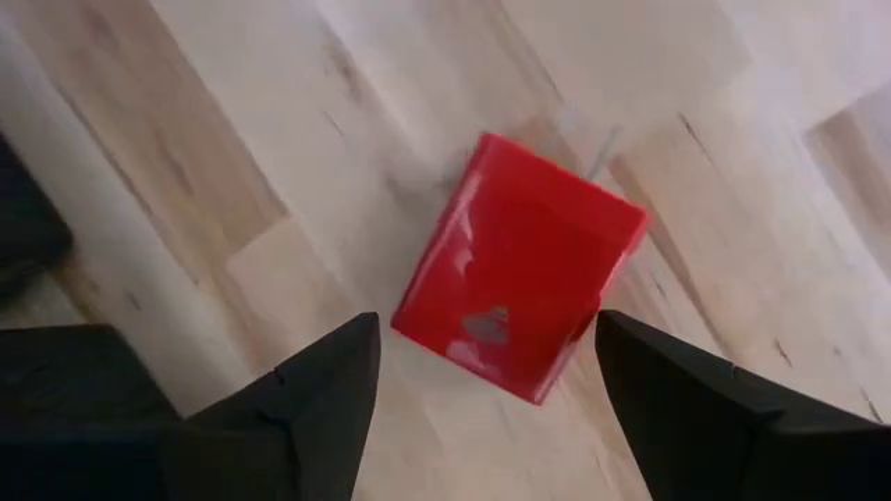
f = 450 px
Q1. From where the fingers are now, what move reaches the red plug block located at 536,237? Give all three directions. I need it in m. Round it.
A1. Right by 0.01 m, up by 0.02 m, forward by 0.00 m.

